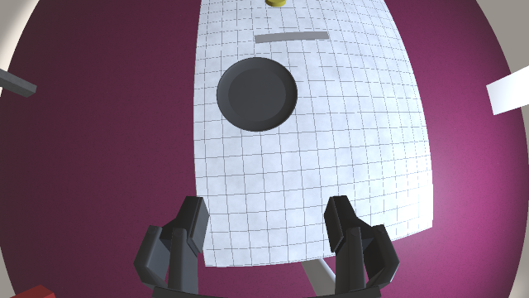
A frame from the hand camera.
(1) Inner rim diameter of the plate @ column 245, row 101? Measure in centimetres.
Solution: About 18.0 cm
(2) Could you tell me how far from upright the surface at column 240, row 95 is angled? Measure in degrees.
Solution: About 90 degrees
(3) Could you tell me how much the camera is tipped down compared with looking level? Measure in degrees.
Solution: About 83 degrees
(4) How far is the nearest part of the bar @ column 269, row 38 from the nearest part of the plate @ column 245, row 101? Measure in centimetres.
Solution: About 5.2 cm
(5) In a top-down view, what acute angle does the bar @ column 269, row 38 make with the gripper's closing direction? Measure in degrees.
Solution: About 8 degrees
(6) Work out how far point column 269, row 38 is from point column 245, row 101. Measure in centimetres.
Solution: About 18.6 cm
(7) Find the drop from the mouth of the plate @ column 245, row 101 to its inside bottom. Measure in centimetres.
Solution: About 1.0 cm
